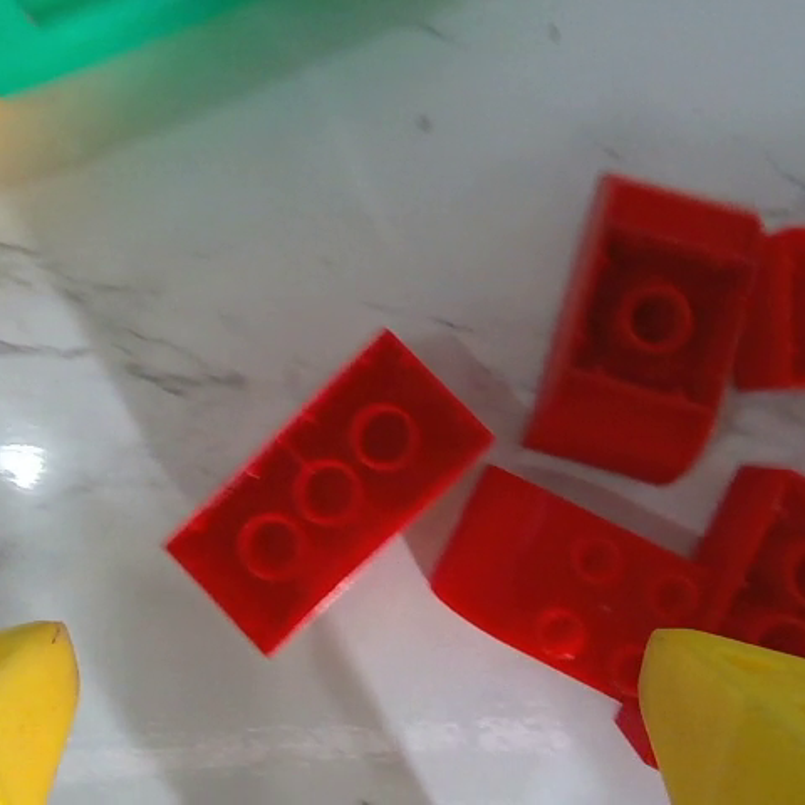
What's the physical length of the red lego at (383, 440) (centimeters)?
=> 6.2 centimeters
What's the camera's distance to the red lego at (383, 440) (centimeters)?
=> 13.3 centimeters
Determine the physical width of the red lego at (383, 440). I need it in centimeters.
=> 3.0 centimeters
